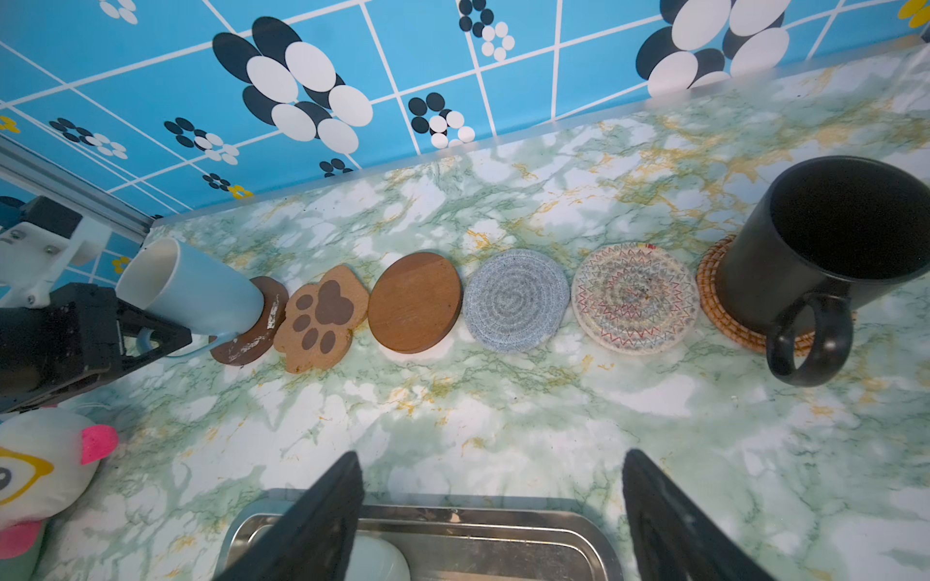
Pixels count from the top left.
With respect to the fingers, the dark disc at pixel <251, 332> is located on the left.
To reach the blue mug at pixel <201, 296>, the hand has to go left.
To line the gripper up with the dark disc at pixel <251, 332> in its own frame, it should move 29 cm left and 14 cm down.
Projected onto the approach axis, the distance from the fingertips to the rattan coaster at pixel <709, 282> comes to 20 cm.
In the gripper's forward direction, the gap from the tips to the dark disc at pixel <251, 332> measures 27 cm.
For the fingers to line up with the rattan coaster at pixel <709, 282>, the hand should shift 20 cm right.
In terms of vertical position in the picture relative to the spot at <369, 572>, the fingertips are further up.
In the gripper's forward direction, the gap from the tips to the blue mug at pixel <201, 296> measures 23 cm.
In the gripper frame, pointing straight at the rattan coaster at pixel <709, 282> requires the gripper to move down.
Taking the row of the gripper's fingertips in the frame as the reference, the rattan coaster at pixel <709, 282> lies above it.
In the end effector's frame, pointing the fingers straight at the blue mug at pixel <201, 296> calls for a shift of 29 cm left and 7 cm down.
